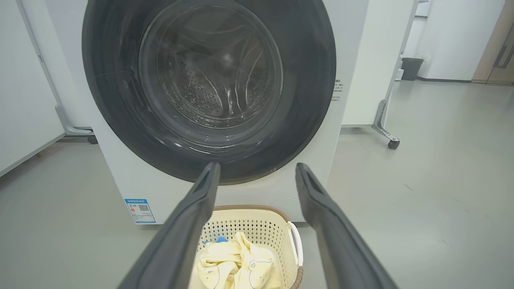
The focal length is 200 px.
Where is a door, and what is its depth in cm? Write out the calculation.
Pixel: (309, 80)
Edge pixels: (92, 92), (332, 92)
Size in pixels = 332 − 92 = 240 px
Real size ≈ 47.4 cm
Distance from the camera = focal length × real size ÷ size in pixels = 200 × 47.4 ÷ 240 = 39.5 cm
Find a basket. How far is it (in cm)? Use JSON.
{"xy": [261, 214], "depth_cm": 54.0}
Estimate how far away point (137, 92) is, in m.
0.416
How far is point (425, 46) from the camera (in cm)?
280.0
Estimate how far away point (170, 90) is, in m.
0.446
